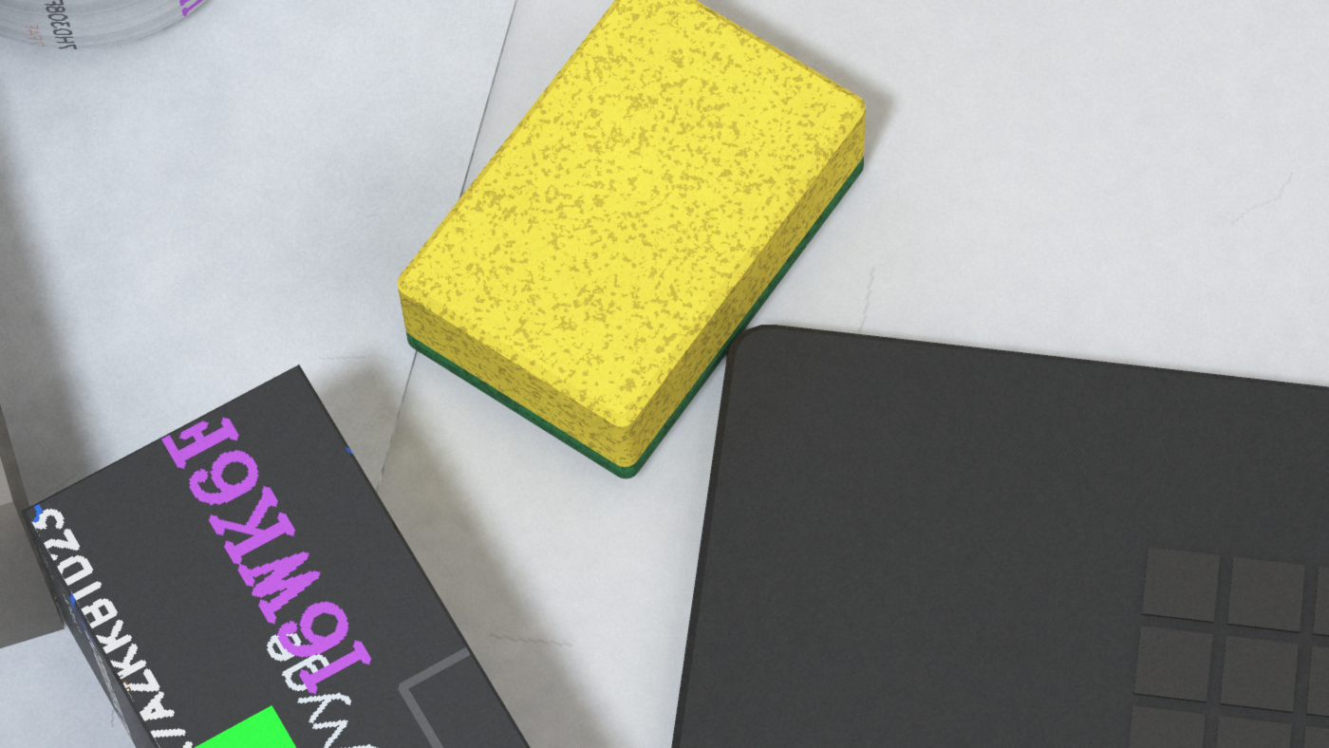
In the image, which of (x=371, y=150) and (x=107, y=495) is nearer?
(x=107, y=495)

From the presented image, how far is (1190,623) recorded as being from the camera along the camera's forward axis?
1008 millimetres

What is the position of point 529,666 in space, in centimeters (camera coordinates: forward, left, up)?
(102.1, 3.0, -6.6)

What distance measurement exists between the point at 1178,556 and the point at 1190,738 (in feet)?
0.142

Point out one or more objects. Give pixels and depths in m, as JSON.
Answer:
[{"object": "sponge", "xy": [633, 226], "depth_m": 1.026}]

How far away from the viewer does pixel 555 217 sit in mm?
1027

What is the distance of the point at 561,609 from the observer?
3.366 ft

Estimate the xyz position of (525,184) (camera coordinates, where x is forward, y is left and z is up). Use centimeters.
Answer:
(103.1, 3.2, 4.3)

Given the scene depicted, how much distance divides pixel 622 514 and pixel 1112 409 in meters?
0.114

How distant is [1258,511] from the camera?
1019 mm

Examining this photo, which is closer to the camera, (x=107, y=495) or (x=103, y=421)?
(x=107, y=495)

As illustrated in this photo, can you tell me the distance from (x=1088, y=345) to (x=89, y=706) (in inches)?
9.59

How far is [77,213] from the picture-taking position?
42.02 inches

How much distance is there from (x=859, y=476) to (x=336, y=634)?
0.459 feet

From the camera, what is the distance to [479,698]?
0.942 metres

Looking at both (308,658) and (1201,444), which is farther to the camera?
(1201,444)

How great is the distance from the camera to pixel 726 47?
1044 millimetres

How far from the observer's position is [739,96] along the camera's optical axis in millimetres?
1039
